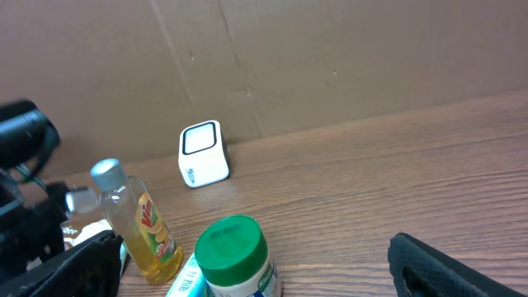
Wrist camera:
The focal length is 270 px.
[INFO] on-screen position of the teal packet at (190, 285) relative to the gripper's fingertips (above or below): below
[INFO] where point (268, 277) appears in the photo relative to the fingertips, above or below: below
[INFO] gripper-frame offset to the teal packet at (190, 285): left by 0.07 m; down by 0.16 m; forward by 0.11 m
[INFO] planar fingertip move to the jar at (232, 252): left by 0.03 m; down by 0.11 m
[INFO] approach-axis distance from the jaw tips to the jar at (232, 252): 0.10 m
